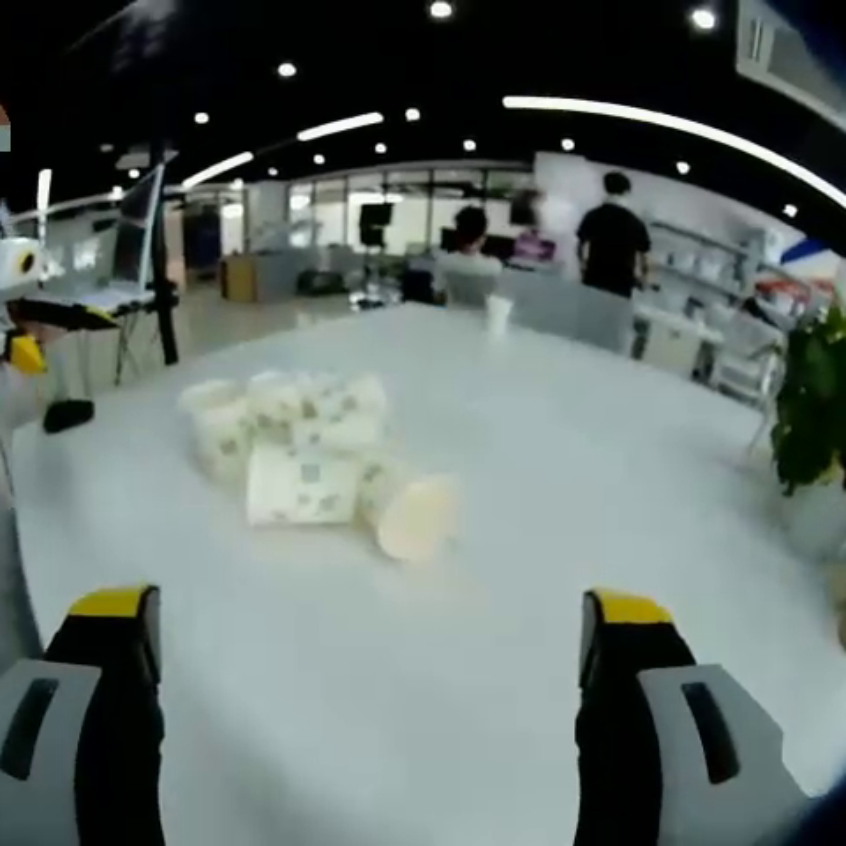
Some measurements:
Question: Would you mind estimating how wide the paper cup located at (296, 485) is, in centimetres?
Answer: about 6 centimetres

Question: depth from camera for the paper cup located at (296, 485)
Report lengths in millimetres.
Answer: about 272 millimetres

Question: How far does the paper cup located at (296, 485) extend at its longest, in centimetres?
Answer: about 8 centimetres

